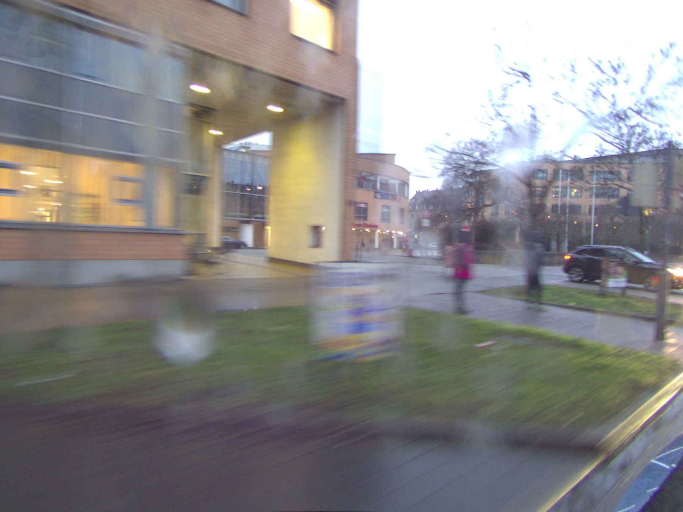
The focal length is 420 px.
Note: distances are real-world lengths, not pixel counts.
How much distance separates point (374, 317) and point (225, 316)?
2.65 metres

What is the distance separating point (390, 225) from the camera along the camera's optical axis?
6421 cm

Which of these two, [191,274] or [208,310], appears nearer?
[208,310]

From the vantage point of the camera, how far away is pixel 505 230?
3843 centimetres

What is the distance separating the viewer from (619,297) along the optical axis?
39.9 feet

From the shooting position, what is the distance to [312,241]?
17951 mm

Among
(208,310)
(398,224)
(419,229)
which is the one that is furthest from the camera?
(398,224)

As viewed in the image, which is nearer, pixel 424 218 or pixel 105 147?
pixel 105 147

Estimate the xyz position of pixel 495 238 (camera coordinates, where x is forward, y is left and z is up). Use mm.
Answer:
(38989, -13923, 1562)

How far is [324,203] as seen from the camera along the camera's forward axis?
17.2 metres

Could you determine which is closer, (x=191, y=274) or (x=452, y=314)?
(x=452, y=314)

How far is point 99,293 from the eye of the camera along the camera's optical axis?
8843mm

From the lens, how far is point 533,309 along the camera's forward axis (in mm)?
10029

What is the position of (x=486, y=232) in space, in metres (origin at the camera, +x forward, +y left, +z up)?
(39.37, -13.27, 2.06)

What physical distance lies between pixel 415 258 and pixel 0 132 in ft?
80.4

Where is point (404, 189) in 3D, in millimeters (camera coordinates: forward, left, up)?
(73617, -10735, 11096)

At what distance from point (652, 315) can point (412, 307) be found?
5.41 m

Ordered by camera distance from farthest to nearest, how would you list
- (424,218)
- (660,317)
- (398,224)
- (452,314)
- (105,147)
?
(398,224), (424,218), (105,147), (660,317), (452,314)

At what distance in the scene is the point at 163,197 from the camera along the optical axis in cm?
1196

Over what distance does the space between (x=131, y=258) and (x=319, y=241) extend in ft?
28.1

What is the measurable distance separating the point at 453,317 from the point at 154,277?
808 centimetres

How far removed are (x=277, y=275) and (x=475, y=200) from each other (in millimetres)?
21646

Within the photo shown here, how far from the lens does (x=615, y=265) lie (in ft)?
42.1
